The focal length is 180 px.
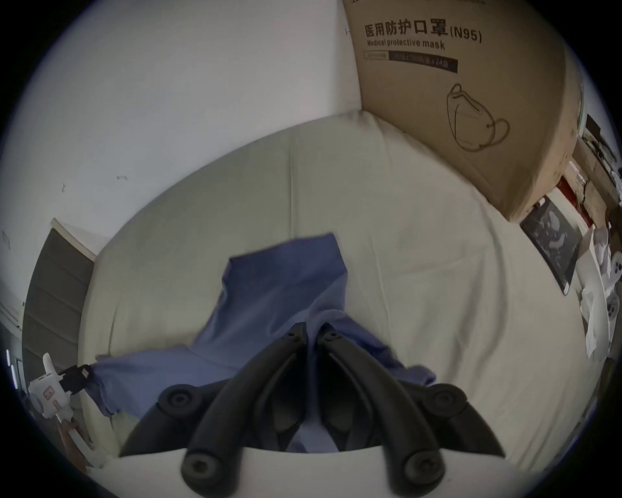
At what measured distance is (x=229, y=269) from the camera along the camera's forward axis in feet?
0.790

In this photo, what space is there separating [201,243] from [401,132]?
0.499 meters

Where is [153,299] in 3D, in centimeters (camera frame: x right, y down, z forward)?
(-28.6, 9.1, 24.8)

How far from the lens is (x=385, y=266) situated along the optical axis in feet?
0.642

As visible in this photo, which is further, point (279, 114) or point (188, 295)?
point (279, 114)

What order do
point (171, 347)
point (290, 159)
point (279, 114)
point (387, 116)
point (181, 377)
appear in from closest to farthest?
point (181, 377), point (171, 347), point (290, 159), point (387, 116), point (279, 114)

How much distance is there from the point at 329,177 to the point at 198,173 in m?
0.430

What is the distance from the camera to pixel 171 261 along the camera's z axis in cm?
28.5

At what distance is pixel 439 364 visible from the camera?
0.126 m

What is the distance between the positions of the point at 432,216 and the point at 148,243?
0.588 metres

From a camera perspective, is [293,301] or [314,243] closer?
[293,301]

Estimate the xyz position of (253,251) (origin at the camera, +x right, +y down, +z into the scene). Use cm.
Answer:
(-8.0, 0.2, 24.9)

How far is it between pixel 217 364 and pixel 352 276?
0.616 feet

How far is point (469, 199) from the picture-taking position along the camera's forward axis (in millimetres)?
216

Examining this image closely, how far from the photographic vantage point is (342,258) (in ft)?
0.702

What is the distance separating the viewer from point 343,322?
0.530 ft

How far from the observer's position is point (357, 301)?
183 mm

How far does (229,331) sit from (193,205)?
0.319m

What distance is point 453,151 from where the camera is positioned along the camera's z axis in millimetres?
258

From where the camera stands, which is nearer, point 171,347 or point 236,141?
point 171,347

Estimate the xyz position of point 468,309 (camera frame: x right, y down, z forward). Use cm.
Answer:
(17.0, 6.5, 14.4)

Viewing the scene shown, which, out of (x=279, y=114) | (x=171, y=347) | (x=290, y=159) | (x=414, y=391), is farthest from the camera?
(x=279, y=114)

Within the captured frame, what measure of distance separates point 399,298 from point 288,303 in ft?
0.383
